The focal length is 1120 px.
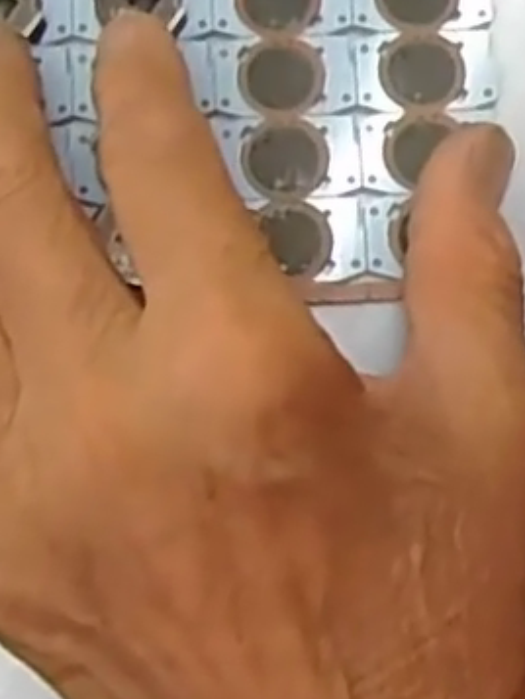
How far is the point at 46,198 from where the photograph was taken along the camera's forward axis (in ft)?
0.625

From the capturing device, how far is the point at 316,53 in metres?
0.238

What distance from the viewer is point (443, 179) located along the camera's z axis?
0.216 meters

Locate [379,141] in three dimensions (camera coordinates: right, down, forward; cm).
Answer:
(2.5, -4.4, 23.5)

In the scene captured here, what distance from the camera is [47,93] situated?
0.238 metres

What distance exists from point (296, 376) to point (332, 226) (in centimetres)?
7.1

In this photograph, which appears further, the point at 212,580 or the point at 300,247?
the point at 300,247

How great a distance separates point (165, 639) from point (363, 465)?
4.2 cm

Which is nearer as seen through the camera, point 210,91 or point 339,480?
point 339,480

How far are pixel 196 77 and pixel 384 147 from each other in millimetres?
43

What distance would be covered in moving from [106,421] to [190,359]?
0.053 ft

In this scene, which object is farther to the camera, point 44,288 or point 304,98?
point 304,98

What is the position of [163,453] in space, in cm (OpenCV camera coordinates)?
(-1.5, 1.5, 16.9)

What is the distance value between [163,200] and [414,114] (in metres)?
0.075

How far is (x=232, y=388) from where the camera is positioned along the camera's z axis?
167 millimetres

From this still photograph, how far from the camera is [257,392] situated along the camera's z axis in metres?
0.167

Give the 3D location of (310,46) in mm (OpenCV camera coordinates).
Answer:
(10, -65, 238)

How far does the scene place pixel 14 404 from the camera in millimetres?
186

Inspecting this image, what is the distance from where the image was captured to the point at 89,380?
175mm

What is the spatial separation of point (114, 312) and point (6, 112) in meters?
0.048

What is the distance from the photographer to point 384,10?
0.787 feet
